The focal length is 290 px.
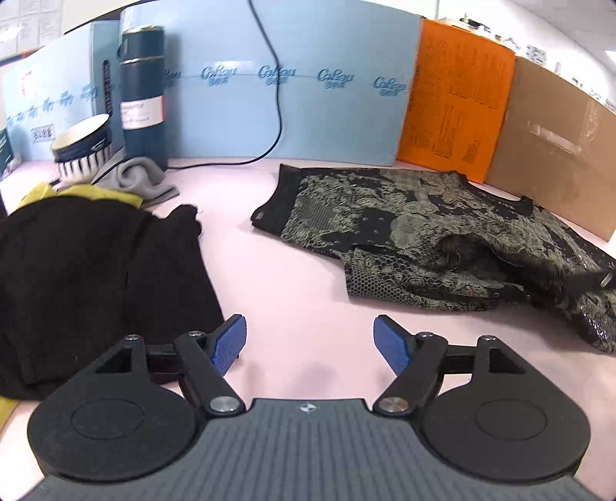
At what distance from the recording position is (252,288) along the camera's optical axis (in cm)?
23.4

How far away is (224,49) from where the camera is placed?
0.322 m

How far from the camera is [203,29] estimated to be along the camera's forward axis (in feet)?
0.967

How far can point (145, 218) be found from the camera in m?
0.274

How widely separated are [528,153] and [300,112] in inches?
16.74

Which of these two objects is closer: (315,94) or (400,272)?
(400,272)

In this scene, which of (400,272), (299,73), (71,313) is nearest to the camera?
(71,313)

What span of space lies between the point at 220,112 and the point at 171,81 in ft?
0.326

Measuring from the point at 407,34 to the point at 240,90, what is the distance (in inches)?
10.37

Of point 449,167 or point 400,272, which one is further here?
point 449,167

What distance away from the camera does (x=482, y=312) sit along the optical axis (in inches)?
9.10

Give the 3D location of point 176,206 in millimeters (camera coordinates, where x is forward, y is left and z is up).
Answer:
(326, 162, 63)

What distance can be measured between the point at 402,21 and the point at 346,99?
0.513 ft

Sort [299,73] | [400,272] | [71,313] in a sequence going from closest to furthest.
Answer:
1. [71,313]
2. [400,272]
3. [299,73]

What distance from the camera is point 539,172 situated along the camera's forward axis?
0.404 m

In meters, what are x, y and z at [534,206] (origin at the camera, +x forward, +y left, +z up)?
(0.447, -0.461, 0.104)

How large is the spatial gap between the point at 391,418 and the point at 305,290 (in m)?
0.183

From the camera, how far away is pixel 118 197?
275 mm

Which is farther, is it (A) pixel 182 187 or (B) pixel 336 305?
(A) pixel 182 187

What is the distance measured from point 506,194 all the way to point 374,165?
291 mm

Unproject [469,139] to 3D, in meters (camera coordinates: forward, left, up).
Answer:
(0.427, -0.289, 0.212)

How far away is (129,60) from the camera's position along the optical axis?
253mm

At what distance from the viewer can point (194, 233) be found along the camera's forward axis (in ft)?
0.904
